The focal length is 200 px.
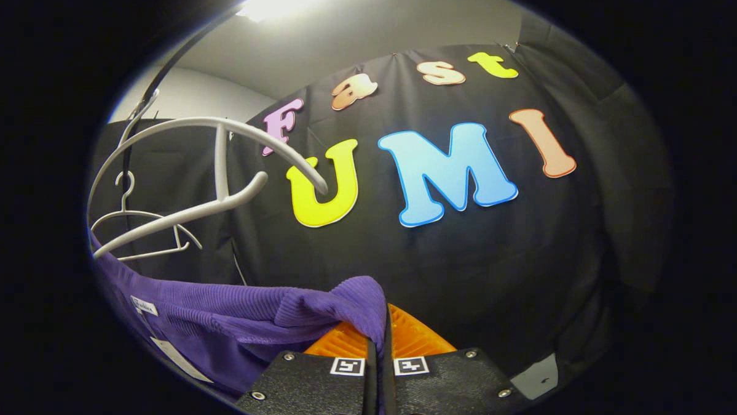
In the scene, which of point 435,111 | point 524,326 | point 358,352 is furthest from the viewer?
point 435,111

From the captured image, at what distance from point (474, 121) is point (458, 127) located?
6.6 centimetres

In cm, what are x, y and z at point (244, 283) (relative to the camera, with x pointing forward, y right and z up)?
(70.4, -57.4, -38.2)

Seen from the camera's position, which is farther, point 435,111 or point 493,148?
point 435,111

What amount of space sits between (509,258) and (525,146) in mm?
369

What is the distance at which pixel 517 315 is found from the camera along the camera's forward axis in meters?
0.339

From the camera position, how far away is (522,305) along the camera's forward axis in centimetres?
34.1

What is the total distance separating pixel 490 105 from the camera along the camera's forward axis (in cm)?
48.1

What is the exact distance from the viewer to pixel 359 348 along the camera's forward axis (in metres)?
0.077

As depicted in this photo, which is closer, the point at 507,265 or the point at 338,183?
the point at 507,265

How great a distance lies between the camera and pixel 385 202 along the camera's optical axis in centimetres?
54.3

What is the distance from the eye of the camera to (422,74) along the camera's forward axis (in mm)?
635

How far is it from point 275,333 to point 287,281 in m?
0.548

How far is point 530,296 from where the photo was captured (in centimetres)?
33.8

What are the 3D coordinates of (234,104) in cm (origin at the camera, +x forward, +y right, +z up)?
(167.3, -168.2, 145.6)

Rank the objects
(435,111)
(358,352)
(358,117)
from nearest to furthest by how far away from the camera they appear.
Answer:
1. (358,352)
2. (435,111)
3. (358,117)

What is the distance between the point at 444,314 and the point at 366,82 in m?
1.048

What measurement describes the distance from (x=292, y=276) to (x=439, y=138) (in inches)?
27.11

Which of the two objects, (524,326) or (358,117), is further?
(358,117)

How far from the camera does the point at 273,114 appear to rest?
966 mm

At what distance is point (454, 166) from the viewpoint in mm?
483

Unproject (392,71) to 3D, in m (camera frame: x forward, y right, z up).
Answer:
(0.698, 0.097, 0.717)

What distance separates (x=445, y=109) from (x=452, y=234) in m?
0.463
